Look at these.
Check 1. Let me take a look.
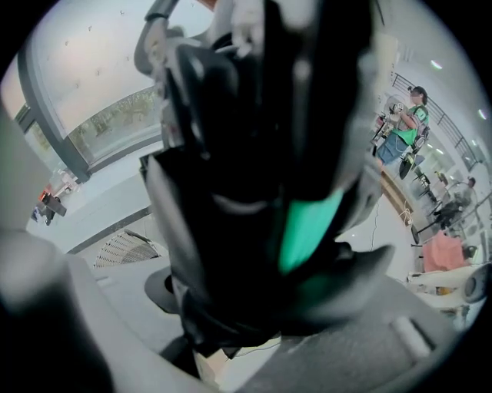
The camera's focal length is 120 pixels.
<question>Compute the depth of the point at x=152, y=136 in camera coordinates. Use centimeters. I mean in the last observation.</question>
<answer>74.5</answer>
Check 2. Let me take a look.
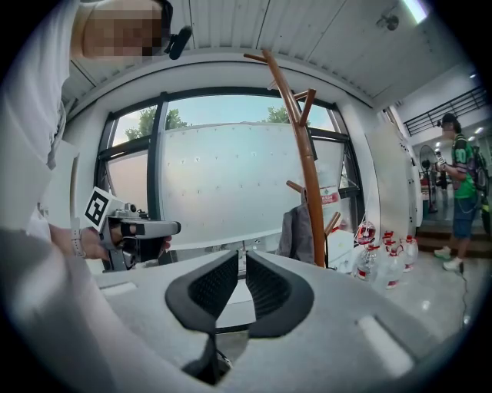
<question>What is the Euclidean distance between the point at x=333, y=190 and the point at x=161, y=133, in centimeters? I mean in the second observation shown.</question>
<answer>169.5</answer>
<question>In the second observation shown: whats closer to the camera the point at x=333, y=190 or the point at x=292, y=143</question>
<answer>point at x=333, y=190</answer>
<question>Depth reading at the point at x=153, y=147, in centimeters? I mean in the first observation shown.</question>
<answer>71.7</answer>
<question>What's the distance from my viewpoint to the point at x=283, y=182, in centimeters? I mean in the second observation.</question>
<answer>120.8</answer>
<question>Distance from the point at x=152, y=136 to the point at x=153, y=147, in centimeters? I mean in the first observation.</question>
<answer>14.2</answer>
